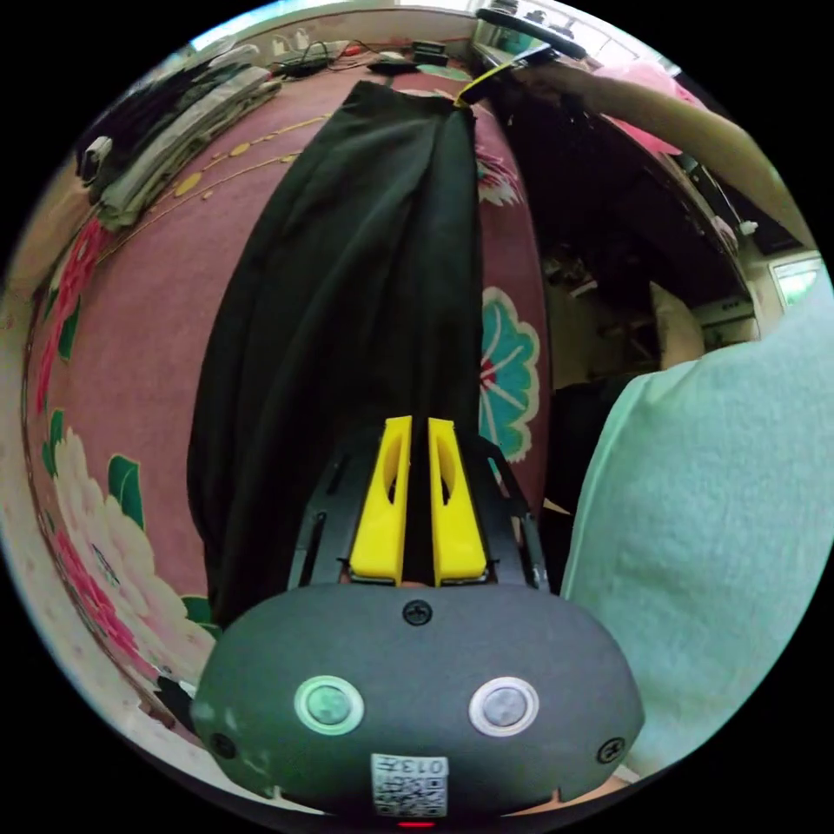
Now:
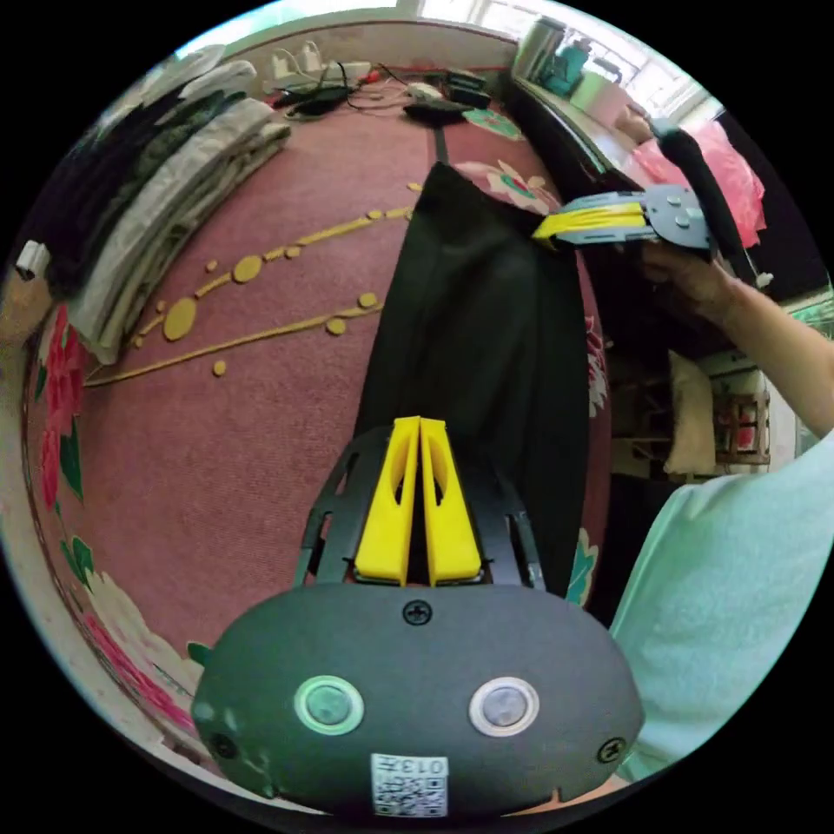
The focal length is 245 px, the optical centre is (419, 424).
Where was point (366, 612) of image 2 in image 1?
on the gripper
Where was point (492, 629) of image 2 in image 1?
on the gripper
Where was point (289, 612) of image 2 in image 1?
on the gripper
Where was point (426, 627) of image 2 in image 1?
on the gripper
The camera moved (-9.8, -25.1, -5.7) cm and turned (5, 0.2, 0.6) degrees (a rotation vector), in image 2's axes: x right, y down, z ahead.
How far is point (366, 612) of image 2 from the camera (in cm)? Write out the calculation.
Match in image 1: it moves with the camera, so can't triangulate
Depth by eye ≈ 4.5 cm
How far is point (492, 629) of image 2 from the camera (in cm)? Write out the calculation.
Match in image 1: it moves with the camera, so can't triangulate
Depth by eye ≈ 4.1 cm
